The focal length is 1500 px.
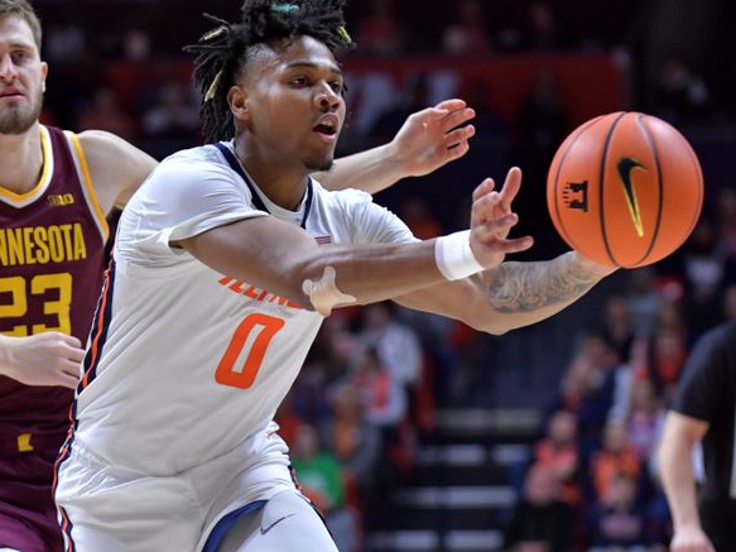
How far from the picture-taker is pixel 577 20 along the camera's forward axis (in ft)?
52.3

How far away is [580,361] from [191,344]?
8462mm

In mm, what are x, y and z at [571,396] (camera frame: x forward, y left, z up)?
(12193, -1650, -974)

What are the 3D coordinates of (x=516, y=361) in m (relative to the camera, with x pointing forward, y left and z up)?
(14.08, -1.40, -0.81)

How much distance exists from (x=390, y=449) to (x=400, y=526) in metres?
0.67

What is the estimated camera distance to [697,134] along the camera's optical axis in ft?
47.3

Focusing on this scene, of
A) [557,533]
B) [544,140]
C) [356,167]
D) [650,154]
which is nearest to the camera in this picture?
[650,154]

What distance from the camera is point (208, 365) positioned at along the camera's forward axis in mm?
4282

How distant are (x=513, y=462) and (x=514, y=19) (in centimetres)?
542

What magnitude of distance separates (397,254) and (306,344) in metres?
0.94

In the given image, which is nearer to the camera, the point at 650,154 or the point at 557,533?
the point at 650,154

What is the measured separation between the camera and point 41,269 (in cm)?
501

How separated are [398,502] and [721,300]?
322cm

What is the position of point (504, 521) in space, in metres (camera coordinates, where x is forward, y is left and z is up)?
(12.22, -1.11, -2.00)

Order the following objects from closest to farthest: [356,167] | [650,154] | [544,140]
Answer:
[650,154] → [356,167] → [544,140]

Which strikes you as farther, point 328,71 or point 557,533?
point 557,533

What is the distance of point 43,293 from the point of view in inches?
198

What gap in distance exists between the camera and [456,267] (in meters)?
3.55

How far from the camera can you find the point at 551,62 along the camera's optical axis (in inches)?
608

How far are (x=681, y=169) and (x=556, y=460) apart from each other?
7764 millimetres

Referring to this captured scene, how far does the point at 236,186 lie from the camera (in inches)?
160

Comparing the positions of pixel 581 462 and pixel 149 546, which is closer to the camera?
pixel 149 546

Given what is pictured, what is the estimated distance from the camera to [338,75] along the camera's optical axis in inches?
168
